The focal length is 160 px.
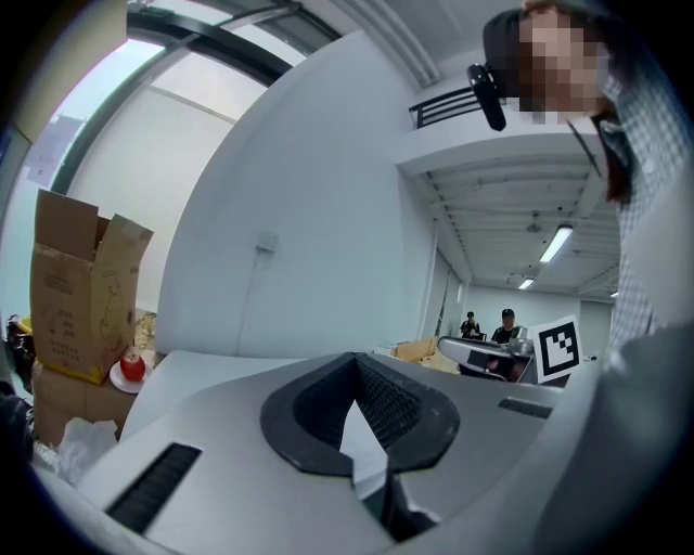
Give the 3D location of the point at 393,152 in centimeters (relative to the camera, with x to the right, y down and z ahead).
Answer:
(40.3, -115.3, 127.6)

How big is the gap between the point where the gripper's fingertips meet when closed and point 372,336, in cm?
123.7

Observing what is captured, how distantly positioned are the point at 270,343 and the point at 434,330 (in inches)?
133.39

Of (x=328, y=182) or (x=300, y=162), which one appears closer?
(x=300, y=162)

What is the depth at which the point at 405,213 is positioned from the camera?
4.860 feet

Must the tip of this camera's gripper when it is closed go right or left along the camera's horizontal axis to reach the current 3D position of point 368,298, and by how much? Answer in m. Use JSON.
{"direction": "right", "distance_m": 0.128}

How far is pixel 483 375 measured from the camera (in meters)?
0.16

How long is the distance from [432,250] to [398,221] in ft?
3.16

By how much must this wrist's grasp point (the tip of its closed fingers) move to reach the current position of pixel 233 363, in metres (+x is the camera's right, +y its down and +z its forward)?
(-0.433, 0.269, 0.375)

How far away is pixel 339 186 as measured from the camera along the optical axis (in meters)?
0.92

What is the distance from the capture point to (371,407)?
8.4 cm

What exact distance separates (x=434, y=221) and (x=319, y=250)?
195.0cm

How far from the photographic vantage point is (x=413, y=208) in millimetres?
1618

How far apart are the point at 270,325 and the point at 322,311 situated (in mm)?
297

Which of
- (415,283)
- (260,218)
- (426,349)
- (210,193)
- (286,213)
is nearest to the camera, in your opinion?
(210,193)

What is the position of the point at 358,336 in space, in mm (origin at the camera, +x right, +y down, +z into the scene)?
(64, 435, 1134)

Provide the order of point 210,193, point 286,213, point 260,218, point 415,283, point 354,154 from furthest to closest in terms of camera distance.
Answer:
point 415,283 > point 354,154 > point 286,213 > point 260,218 > point 210,193

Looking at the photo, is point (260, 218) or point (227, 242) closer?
point (227, 242)

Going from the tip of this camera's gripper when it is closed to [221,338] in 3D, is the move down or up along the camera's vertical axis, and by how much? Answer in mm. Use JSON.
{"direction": "down", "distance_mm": 208}

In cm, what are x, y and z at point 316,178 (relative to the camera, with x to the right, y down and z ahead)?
(-18.1, -53.1, 79.8)

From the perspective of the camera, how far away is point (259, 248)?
0.66 m

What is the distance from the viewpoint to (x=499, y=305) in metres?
3.76

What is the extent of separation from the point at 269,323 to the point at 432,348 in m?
2.54

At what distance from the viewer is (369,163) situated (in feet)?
3.52

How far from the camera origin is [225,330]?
1.861 feet

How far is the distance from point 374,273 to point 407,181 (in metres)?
1.07
